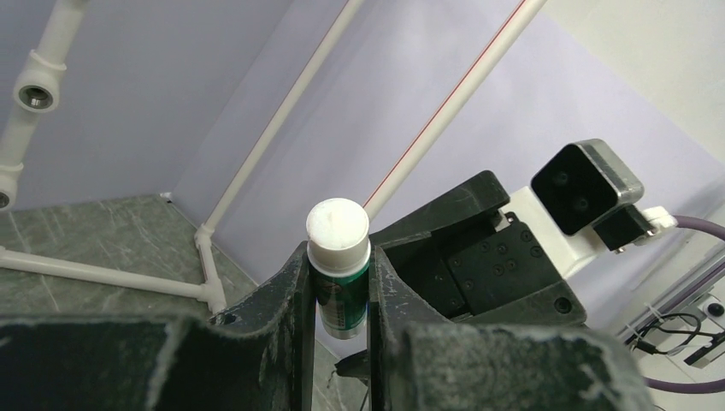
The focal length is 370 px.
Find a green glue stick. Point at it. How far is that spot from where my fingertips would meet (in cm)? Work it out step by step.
Where the fingertips would meet: pixel (346, 251), depth ≈ 14.9 cm
Green glue stick: pixel (338, 223), depth ≈ 10.7 cm
Forward = object depth − fingertip depth = 10.7 − 14.9 = -4.2 cm
Right of the fingertips ≈ 0.0 cm
Down from the fingertips ≈ -1.3 cm
Total distance = √(forward² + right² + down²) = √((-4.2)² + 0.0² + (-1.3)²) = 4.4 cm
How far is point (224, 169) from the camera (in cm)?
93.7
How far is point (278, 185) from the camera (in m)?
0.913
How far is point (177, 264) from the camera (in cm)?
77.6
